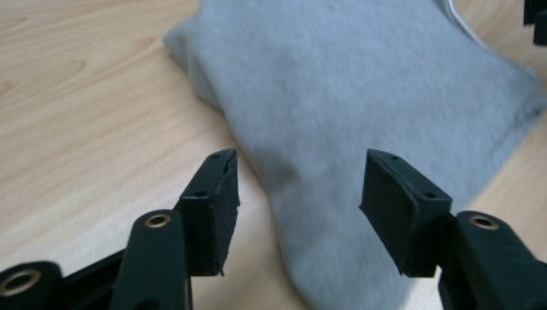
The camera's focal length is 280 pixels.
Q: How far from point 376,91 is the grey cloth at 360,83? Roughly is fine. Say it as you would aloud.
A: One centimetre
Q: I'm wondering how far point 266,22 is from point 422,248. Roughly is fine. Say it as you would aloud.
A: Sixteen centimetres
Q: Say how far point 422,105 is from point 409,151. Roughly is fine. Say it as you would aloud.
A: Four centimetres
